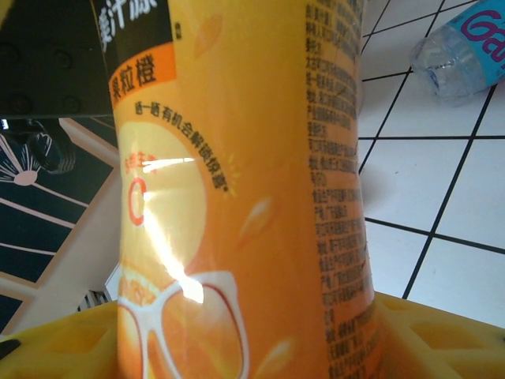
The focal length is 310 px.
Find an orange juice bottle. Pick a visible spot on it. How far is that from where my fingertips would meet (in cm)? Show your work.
Where the fingertips would meet: pixel (259, 307), depth ≈ 9.3 cm
Orange juice bottle: pixel (246, 283), depth ≈ 5.1 cm
Ahead = object depth − fingertip depth = 5.1 − 9.3 = -4.2 cm
Right of the fingertips ≈ -0.3 cm
Down from the fingertips ≈ -2.0 cm
Total distance = √(ahead² + right² + down²) = √((-4.2)² + (-0.3)² + (-2.0)²) = 4.7 cm
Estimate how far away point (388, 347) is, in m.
0.07
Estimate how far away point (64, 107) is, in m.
0.11
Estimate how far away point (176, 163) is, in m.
0.05
